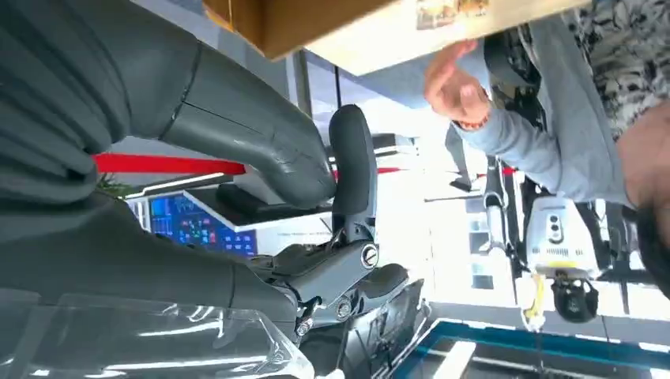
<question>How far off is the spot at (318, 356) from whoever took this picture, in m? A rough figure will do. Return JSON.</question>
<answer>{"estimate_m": 2.8}</answer>
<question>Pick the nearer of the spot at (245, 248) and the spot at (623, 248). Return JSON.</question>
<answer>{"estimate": "spot at (623, 248)"}</answer>
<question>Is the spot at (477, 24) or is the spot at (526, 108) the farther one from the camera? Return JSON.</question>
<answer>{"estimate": "spot at (526, 108)"}</answer>
